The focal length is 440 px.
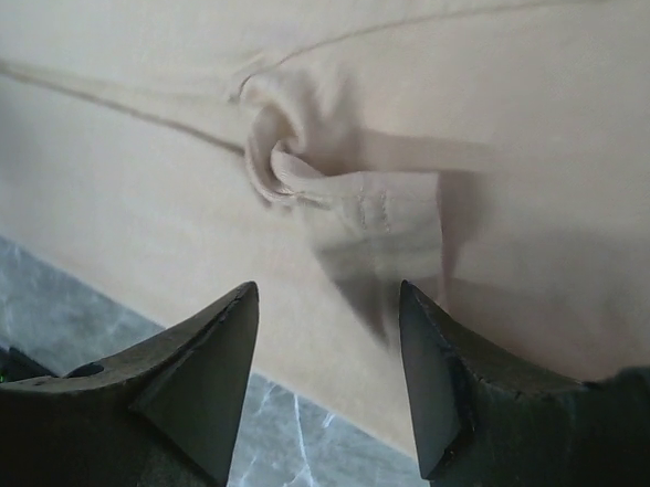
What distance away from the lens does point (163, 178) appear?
219mm

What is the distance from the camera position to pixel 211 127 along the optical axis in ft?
0.621

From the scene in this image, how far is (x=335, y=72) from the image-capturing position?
14.8 centimetres

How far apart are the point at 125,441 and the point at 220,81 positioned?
149 millimetres

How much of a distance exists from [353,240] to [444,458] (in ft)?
0.300

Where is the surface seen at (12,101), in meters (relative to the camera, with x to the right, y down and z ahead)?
(-0.193, -0.088, 0.273)

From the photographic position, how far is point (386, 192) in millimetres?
142

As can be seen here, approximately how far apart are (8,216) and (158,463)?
1.138 feet

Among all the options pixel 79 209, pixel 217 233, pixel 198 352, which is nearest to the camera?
pixel 198 352

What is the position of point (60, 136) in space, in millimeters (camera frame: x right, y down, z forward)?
(-155, -63, 258)

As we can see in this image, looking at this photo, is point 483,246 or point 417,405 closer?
point 417,405

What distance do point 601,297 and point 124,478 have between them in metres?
0.130

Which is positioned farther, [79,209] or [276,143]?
[79,209]

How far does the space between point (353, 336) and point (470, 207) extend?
7.9 centimetres

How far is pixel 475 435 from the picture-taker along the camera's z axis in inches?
2.38

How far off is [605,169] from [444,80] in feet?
0.170

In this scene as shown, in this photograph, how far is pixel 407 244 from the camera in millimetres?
149

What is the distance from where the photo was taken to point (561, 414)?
0.140 feet

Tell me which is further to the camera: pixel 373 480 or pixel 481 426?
pixel 373 480

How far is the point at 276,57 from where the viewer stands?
0.158m

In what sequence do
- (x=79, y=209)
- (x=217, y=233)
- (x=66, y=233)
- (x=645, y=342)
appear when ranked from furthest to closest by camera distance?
(x=66, y=233)
(x=79, y=209)
(x=217, y=233)
(x=645, y=342)

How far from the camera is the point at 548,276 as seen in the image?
13.3 centimetres

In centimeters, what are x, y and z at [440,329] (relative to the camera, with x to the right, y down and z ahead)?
(2.6, 2.0, 9.8)
